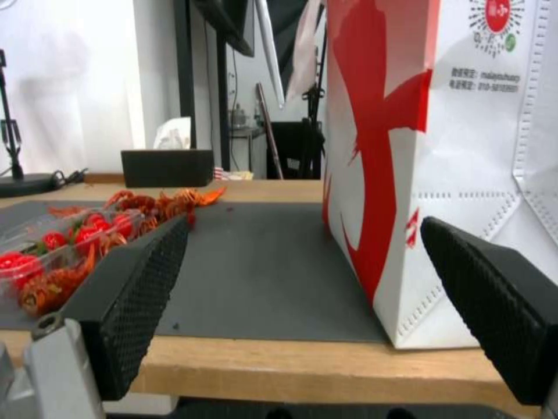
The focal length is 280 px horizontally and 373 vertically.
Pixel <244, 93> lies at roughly 106.6 inches from the camera.
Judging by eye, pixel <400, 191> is 8.3 inches from the camera.
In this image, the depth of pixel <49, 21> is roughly 31.6 inches.
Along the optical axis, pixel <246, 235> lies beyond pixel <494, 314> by 14.8 inches.
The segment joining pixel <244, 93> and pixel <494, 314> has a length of 109.9 inches.
